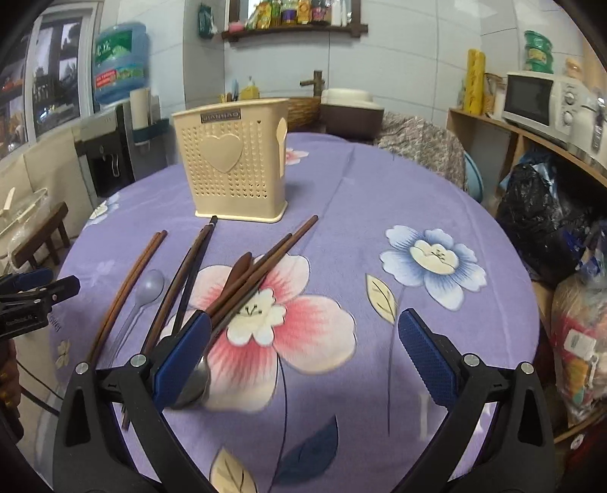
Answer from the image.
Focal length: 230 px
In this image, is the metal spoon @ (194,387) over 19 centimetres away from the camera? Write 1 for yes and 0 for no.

0

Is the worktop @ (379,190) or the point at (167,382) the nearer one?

the point at (167,382)

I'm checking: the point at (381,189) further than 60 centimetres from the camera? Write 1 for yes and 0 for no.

0

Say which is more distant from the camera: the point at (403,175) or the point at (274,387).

the point at (403,175)

